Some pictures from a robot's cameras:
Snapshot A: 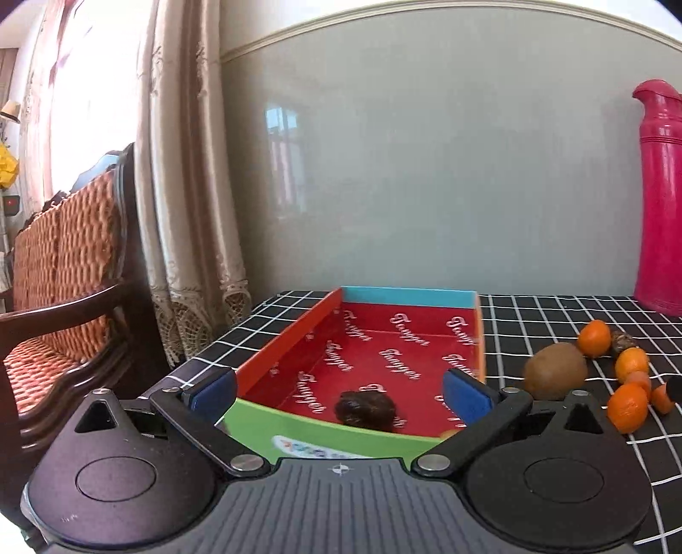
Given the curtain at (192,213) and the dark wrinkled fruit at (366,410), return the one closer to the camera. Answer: the dark wrinkled fruit
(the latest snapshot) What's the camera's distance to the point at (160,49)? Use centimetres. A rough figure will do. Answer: 42 cm
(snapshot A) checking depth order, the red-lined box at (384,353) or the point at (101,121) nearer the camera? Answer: the red-lined box at (384,353)
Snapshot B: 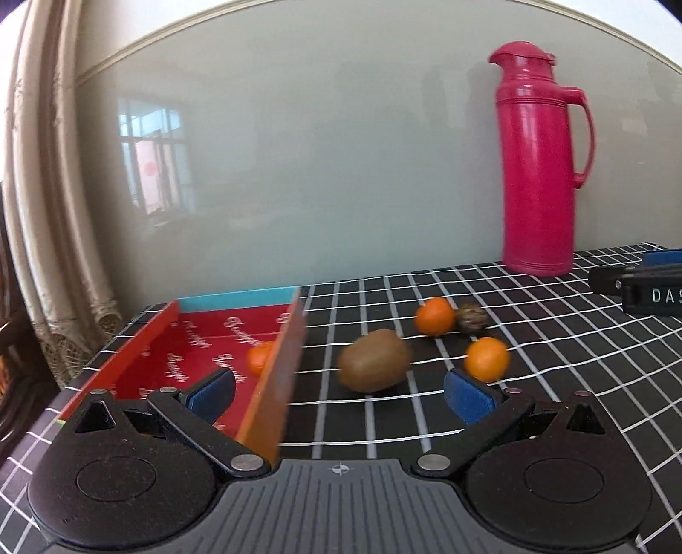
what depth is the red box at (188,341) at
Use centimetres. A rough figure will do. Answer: 39 cm
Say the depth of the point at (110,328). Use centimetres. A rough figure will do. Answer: 53 cm
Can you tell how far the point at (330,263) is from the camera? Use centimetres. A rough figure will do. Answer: 56 cm
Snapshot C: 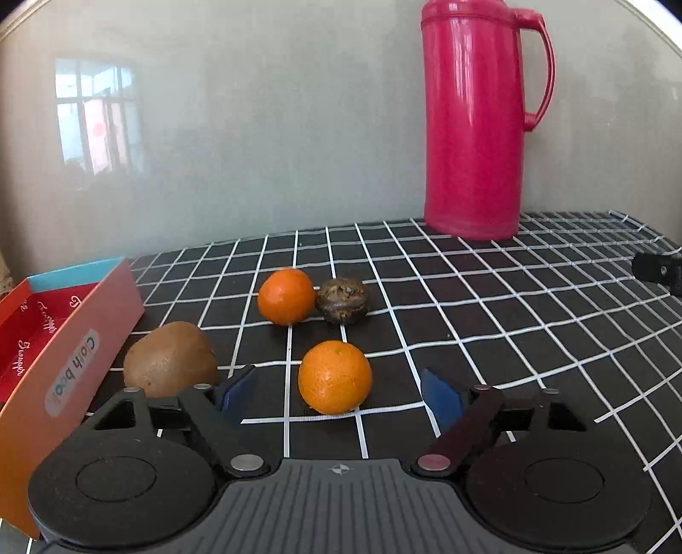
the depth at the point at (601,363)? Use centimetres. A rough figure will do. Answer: 17 cm
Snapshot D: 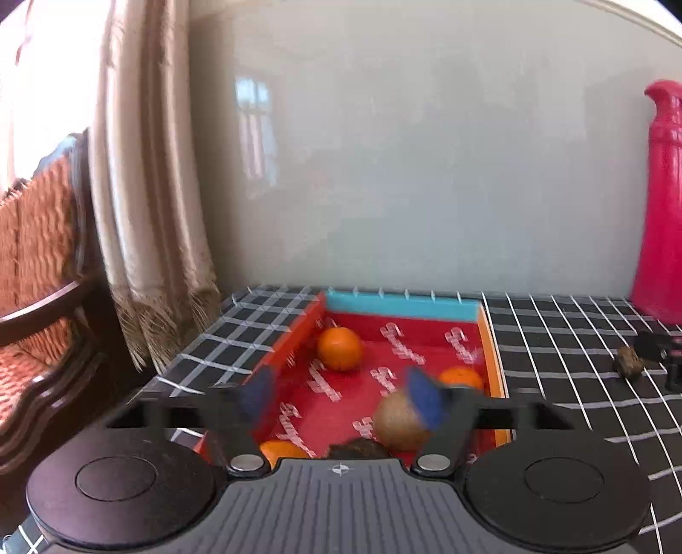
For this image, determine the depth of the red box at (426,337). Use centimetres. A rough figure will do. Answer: 34 cm
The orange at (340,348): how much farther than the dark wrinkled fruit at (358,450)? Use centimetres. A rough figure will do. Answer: 12 cm
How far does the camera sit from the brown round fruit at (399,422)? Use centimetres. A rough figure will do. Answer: 20 cm
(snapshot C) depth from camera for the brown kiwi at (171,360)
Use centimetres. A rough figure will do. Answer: 15 cm
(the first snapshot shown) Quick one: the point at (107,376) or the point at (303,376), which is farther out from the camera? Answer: the point at (107,376)
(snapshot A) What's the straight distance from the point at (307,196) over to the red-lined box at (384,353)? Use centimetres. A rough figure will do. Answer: 37 cm
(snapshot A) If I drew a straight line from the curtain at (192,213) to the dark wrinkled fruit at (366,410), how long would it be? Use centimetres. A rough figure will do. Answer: 53 cm
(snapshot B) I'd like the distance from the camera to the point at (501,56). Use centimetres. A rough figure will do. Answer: 36 cm
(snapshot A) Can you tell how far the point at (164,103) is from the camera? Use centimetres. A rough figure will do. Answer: 46 cm
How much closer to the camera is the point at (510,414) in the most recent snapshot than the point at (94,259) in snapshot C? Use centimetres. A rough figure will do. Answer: 35 cm
